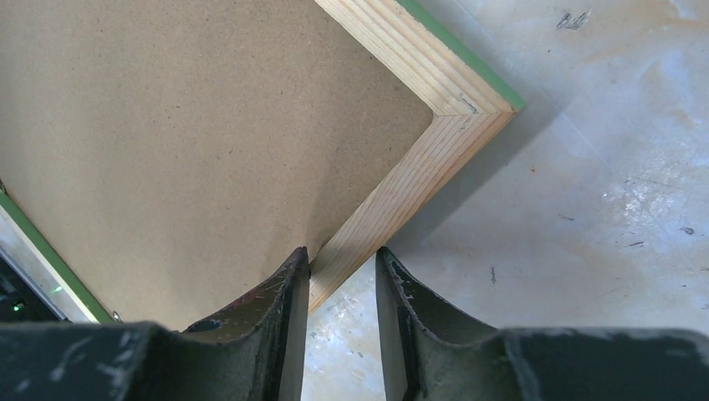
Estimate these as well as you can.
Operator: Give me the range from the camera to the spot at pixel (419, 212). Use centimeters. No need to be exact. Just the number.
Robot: 14
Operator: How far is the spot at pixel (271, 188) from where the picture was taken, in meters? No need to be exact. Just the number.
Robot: 0.16
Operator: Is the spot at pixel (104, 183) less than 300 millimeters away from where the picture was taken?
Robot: yes
